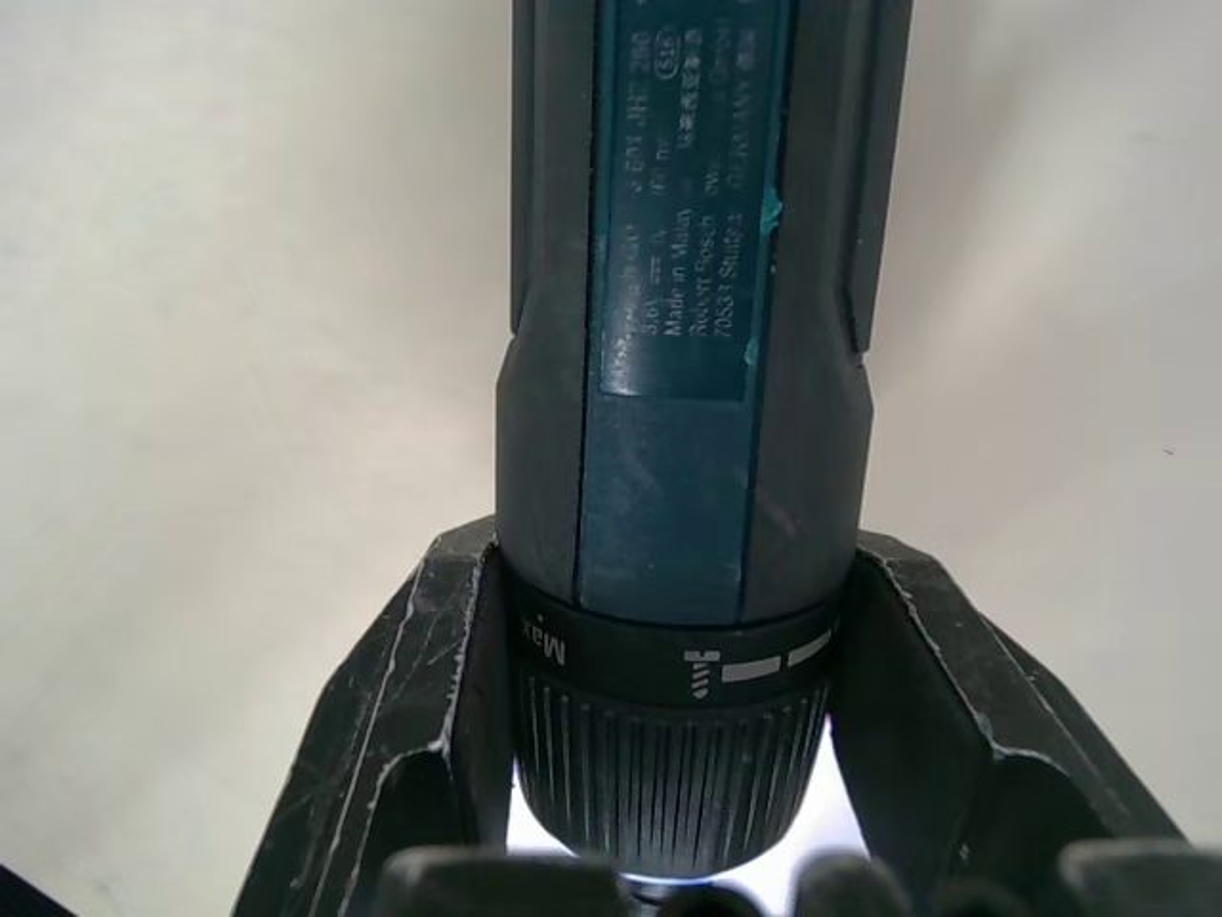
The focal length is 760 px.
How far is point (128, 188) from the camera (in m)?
0.11
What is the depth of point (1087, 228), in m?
0.09
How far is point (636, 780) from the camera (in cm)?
7.5
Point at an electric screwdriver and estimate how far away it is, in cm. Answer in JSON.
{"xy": [707, 142], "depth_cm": 6.0}
